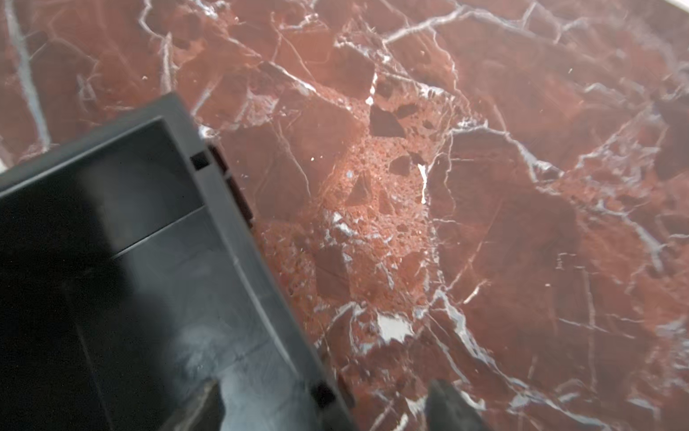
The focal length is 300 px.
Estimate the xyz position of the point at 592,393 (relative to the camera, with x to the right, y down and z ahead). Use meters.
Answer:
(0.137, 0.093, 0.178)

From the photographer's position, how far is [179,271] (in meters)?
0.173

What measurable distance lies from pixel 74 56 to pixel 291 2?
17.2 centimetres

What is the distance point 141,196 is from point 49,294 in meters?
0.077

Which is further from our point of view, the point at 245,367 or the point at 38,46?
the point at 38,46

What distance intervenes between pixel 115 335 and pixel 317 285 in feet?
0.384

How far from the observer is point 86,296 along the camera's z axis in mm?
164

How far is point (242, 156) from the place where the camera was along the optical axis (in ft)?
0.658

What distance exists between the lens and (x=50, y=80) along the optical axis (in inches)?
8.04

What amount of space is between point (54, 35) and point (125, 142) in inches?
7.72

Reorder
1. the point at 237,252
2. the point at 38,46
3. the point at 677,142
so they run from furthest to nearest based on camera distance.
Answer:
the point at 677,142 → the point at 38,46 → the point at 237,252

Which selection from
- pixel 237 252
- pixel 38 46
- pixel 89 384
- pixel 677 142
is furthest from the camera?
pixel 677 142

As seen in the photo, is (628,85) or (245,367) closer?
(245,367)

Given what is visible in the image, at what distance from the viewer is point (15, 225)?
0.117 m

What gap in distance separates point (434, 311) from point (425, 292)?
0.011 meters

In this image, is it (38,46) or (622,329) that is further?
(38,46)

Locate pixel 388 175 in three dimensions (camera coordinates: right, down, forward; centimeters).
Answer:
(2.8, -2.5, 20.7)

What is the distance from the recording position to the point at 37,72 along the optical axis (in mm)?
205

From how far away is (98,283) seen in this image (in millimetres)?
167

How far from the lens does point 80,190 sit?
0.123 meters

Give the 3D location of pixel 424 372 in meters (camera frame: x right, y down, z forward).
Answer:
(0.044, 0.082, 0.171)

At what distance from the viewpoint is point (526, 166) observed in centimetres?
22.0

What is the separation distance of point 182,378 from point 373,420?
10.5 centimetres
